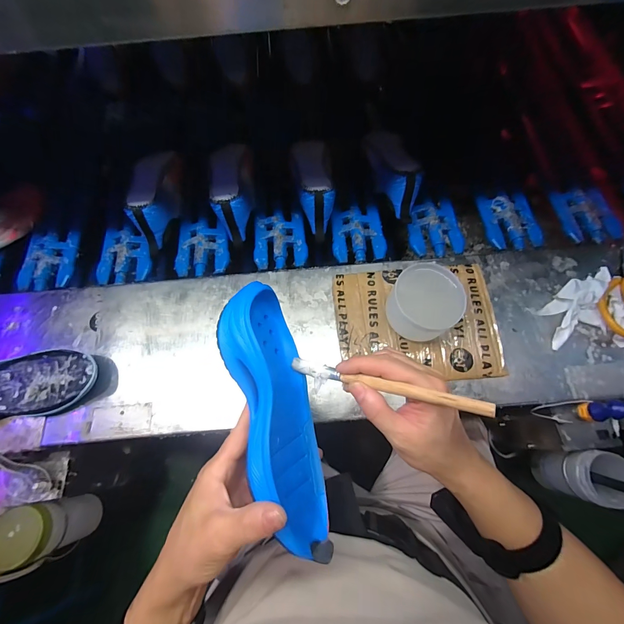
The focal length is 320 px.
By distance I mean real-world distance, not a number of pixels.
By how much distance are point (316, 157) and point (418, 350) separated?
0.39m

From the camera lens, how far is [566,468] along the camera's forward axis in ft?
1.61

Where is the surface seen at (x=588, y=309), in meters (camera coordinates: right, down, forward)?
(0.419, -0.004, 0.480)

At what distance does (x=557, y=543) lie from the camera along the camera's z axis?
0.27m

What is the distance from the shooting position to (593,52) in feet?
2.54

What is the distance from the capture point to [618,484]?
1.519 ft

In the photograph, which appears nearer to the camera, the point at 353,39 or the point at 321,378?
the point at 321,378

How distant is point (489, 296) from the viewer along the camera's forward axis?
1.616ft

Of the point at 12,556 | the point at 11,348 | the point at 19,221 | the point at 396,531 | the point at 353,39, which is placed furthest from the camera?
the point at 353,39

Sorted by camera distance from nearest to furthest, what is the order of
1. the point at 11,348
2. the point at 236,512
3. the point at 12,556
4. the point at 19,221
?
the point at 236,512, the point at 12,556, the point at 11,348, the point at 19,221

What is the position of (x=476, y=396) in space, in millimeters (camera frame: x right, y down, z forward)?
(233, 119, 448)

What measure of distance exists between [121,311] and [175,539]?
14.50 inches

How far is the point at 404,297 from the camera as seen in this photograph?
0.42 meters

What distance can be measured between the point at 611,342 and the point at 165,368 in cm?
66.9

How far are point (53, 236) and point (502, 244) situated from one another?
0.84 meters

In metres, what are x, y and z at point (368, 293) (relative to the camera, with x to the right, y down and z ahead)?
(0.088, -0.029, 0.494)

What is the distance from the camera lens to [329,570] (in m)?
0.30

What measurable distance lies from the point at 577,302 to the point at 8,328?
89.4 cm

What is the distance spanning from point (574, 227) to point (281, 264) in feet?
1.80

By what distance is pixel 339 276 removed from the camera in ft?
1.66

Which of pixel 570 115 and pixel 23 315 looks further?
pixel 570 115

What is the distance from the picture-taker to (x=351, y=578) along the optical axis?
0.953ft

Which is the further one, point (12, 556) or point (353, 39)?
point (353, 39)
